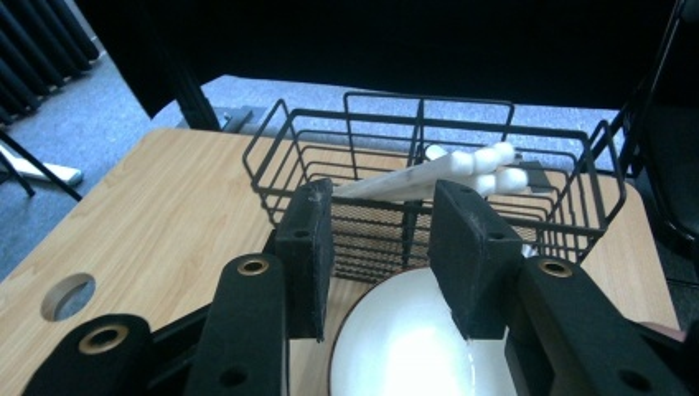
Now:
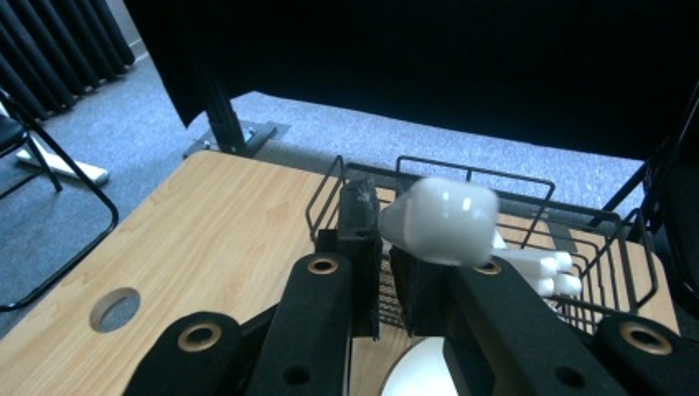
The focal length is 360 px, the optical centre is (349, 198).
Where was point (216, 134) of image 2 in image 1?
[190, 122]
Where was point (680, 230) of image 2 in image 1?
[660, 170]
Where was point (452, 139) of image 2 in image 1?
[432, 107]
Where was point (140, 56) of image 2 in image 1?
[105, 51]
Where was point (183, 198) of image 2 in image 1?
[139, 177]
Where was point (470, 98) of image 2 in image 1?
[445, 60]
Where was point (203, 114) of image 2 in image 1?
[174, 103]
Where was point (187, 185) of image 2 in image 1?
[143, 164]
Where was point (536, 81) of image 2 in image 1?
[510, 36]
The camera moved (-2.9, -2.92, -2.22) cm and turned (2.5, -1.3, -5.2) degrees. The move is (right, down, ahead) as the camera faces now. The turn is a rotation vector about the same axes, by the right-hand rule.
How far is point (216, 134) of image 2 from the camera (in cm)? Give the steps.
Match in image 1: (190, 122)
Lens distortion: small
With the camera's turn undone = (190, 122) rotated by (-2.5, 1.3, 5.2) degrees = (208, 125)
Disparity in y = 125 - 134 = -9 px, too small to triangulate
Estimated depth: about 149.7 cm
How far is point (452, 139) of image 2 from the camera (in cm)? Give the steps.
Match in image 1: (432, 107)
Lens distortion: small
With the camera's turn undone = (432, 107) rotated by (-2.5, 1.3, 5.2) degrees = (447, 131)
Disparity in y = 131 - 139 = -8 px, too small to triangulate
Estimated depth: about 150.9 cm
